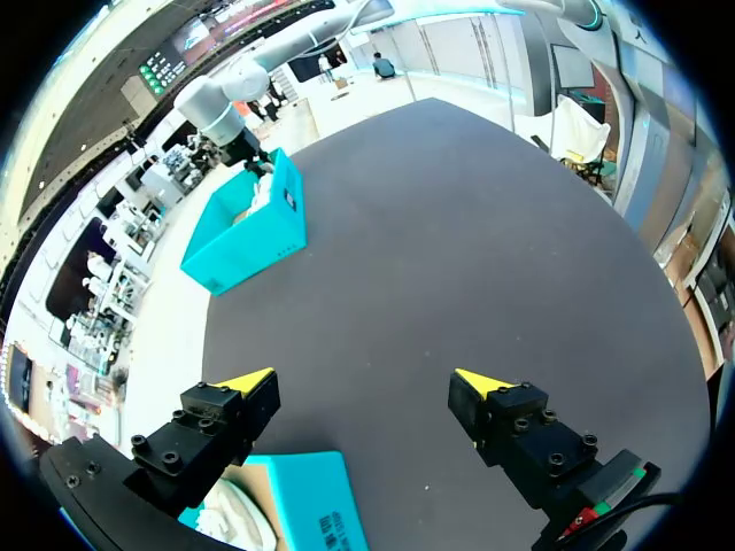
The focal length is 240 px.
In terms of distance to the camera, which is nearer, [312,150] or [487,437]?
[487,437]

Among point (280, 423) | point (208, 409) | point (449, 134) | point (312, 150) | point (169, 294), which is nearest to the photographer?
point (208, 409)

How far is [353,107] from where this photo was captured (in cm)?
369.0

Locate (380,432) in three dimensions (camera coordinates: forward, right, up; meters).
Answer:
(0.271, 0.020, -0.196)

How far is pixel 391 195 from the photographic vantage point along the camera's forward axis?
20.30 inches

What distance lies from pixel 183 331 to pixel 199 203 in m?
3.48

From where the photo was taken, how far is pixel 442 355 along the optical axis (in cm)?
30.1

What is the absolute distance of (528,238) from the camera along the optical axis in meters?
0.34

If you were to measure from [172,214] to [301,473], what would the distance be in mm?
7598

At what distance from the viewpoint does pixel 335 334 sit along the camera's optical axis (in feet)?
1.24

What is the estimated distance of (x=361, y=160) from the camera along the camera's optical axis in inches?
25.97

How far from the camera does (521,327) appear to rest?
27.5 cm

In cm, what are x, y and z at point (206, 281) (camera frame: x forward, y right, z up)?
(51.1, -39.5, -0.2)

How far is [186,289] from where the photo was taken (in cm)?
233.5

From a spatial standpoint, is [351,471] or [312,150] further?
[312,150]

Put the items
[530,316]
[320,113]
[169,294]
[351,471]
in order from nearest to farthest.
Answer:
[351,471]
[530,316]
[169,294]
[320,113]

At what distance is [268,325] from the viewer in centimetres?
44.1

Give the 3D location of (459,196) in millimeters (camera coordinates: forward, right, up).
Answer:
(440, 189, 168)

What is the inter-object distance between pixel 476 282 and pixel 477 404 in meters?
0.29

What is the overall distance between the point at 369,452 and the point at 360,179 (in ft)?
1.96

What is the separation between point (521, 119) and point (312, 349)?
5.508 ft

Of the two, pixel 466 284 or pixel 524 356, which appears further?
pixel 466 284

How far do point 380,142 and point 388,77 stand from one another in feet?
18.95
